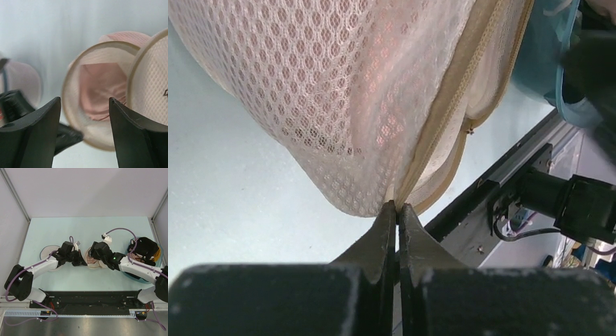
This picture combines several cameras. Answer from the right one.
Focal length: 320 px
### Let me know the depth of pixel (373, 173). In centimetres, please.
Somewhere near 12.9cm.

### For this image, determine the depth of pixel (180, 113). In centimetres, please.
It's about 15.9cm away.

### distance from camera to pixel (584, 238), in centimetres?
It's roughly 40.8cm from the lens.

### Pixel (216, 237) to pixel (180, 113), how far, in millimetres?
Around 75mm, point to point.

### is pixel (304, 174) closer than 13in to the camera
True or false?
True.

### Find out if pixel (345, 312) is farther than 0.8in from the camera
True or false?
True.

